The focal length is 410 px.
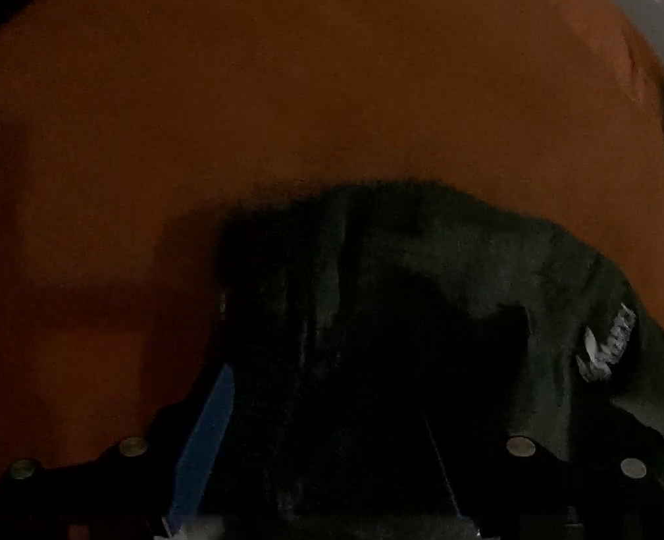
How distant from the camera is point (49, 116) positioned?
18.0cm

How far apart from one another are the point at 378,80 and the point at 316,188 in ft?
0.32

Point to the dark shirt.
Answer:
[609, 349]

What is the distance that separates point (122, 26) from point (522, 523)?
12.03 inches

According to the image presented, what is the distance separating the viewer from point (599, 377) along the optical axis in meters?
0.21

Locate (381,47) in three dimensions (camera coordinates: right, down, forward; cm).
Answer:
(3.6, -16.1, 26.1)

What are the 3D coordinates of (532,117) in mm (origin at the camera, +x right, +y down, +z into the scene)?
(171, -127, 296)

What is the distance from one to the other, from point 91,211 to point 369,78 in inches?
7.59

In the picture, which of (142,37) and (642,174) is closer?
(142,37)

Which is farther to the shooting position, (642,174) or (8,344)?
(642,174)

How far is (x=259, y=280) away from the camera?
189 mm

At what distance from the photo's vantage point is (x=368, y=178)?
0.765ft

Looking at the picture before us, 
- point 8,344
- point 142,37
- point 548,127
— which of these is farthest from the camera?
point 548,127

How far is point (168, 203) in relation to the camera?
0.19 m

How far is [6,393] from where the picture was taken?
0.14 meters

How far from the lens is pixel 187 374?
17.8cm

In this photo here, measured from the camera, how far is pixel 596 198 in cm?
30.1

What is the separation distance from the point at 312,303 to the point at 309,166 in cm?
8.5
